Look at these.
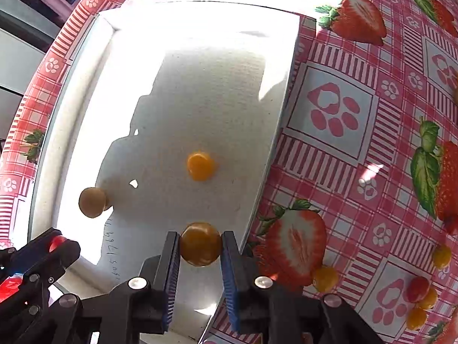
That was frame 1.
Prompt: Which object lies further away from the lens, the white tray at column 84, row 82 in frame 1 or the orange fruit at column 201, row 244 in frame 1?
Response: the white tray

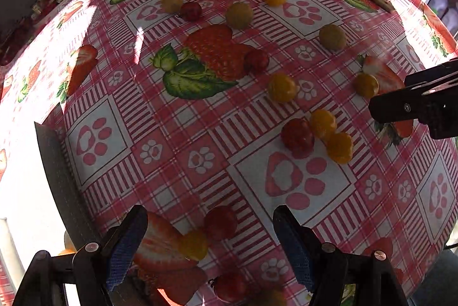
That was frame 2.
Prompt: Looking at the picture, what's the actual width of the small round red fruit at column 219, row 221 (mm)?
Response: 22 millimetres

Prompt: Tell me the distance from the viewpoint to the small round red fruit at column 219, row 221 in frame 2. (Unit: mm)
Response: 114 millimetres

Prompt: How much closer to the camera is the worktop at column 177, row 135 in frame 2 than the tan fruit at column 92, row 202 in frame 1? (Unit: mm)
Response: 43 millimetres

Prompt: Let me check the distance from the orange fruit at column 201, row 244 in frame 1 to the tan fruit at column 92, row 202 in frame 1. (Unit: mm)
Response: 123 millimetres

